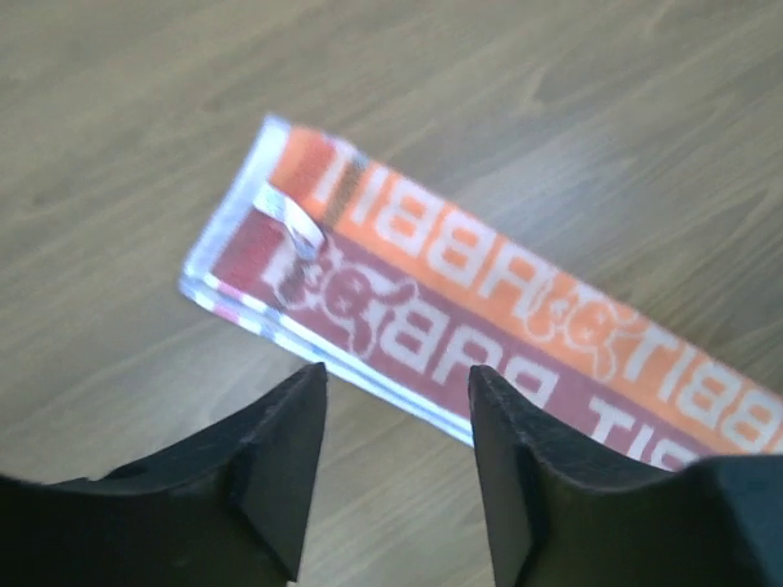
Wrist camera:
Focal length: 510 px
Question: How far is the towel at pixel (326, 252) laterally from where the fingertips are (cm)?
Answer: 5.1 centimeters to the left

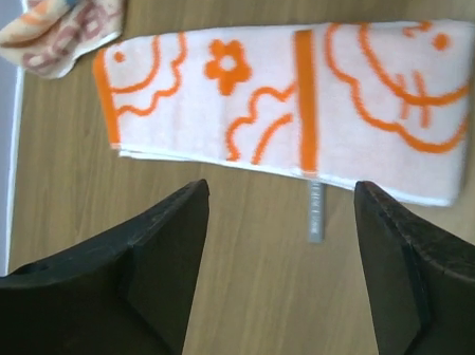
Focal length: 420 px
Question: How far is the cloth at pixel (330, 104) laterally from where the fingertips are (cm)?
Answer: 3.1 centimeters to the right

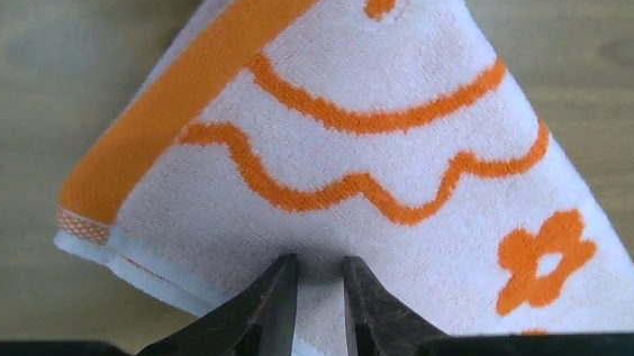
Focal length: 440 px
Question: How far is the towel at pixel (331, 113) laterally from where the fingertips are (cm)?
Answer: 0.4 centimeters to the right

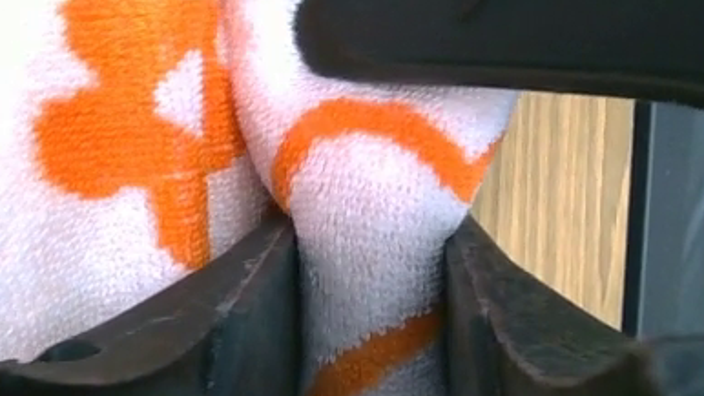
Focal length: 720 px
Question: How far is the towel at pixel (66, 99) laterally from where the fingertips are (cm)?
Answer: 4.5 centimeters to the left

